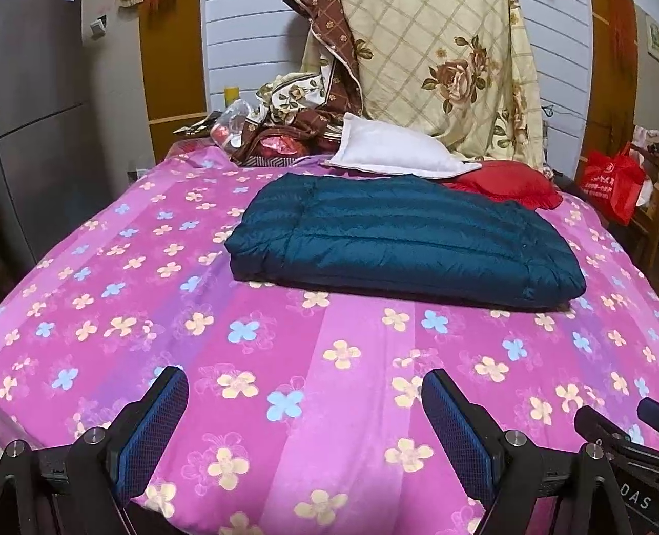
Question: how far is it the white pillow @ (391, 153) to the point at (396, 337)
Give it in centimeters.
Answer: 64cm

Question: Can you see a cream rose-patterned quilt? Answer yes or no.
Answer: yes

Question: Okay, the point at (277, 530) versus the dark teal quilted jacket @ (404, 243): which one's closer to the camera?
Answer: the point at (277, 530)

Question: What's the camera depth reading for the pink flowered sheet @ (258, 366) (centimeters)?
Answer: 32cm

